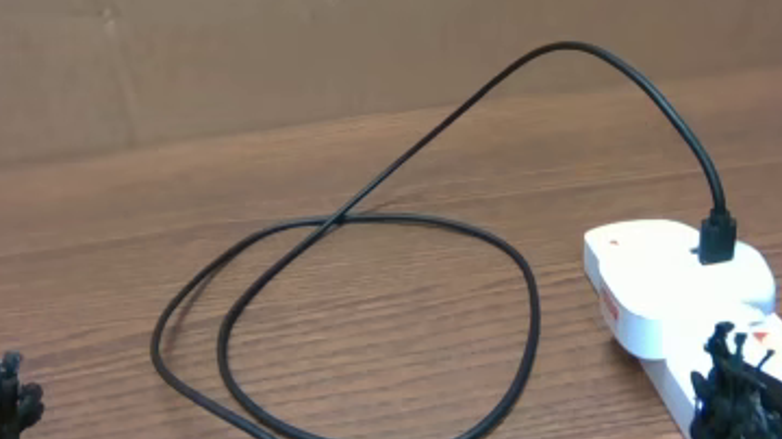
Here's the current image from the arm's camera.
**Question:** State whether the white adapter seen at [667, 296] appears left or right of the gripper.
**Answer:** Right

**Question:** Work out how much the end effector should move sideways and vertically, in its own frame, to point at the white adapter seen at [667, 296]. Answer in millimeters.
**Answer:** 129 millimeters to the right and 115 millimeters down

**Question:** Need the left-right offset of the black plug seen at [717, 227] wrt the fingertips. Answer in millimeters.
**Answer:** 150 millimeters to the right

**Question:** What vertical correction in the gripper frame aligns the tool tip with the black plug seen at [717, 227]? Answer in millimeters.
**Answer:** 89 millimeters down

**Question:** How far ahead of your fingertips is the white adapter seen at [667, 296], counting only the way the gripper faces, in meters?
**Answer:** 0.171 meters

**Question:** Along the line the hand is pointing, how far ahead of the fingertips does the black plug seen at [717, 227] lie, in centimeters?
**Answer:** 18.4 centimeters

